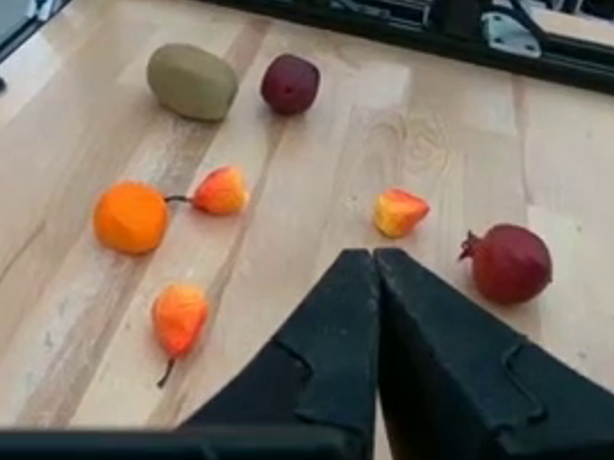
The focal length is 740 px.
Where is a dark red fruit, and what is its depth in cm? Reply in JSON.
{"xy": [289, 78], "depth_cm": 56.5}
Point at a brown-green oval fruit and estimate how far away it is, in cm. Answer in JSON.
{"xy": [189, 76], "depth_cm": 54.2}
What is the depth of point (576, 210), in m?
0.546
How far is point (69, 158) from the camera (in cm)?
50.0
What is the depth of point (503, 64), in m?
0.711
